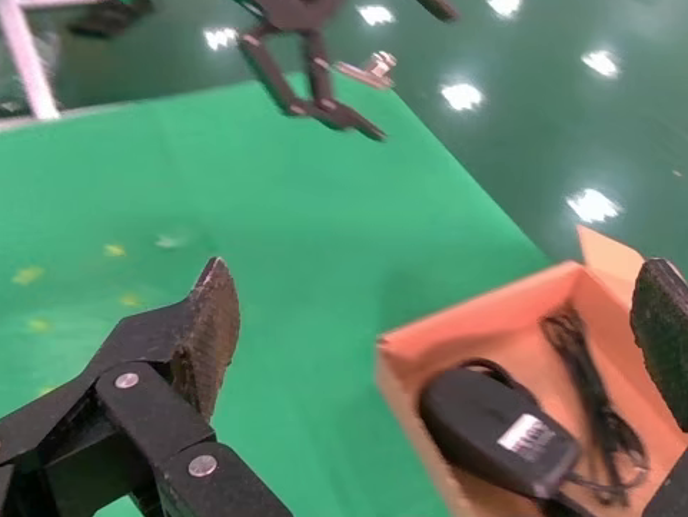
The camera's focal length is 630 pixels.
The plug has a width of 57 mm.
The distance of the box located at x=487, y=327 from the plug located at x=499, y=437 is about 111 mm.
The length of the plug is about 97 mm.
